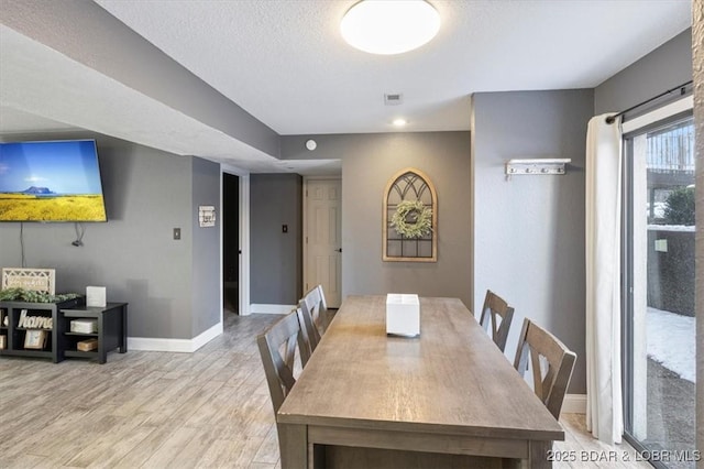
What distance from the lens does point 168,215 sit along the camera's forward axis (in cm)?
371

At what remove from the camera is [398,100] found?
2.85 m

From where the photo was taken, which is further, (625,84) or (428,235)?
(428,235)

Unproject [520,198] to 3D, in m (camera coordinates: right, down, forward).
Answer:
(1.24, -0.26, 2.62)

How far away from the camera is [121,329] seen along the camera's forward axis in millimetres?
3643

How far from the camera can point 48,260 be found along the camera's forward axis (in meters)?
3.87

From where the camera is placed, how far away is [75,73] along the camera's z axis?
5.24 ft

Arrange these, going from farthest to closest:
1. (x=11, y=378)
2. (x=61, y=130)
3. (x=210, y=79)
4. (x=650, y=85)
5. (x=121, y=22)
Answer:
(x=61, y=130) > (x=11, y=378) > (x=210, y=79) > (x=650, y=85) > (x=121, y=22)

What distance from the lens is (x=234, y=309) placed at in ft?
18.6

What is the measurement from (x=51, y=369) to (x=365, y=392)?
11.9 feet

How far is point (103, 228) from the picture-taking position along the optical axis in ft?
12.4

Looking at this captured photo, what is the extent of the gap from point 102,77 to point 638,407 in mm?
3531

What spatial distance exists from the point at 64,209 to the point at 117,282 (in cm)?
89

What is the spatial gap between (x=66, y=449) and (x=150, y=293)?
5.92 ft

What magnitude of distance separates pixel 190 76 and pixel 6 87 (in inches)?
35.6

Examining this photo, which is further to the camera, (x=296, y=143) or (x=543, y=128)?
(x=296, y=143)

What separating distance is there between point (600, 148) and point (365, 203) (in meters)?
2.22

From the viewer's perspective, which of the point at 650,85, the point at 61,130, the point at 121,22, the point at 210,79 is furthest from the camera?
the point at 61,130

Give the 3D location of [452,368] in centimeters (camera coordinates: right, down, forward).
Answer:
(39, 52, 138)

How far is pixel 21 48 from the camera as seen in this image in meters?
1.37

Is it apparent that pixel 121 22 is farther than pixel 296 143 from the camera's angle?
No

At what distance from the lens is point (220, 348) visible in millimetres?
3836

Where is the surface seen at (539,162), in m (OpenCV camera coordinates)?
(1.34, -0.52, 2.55)
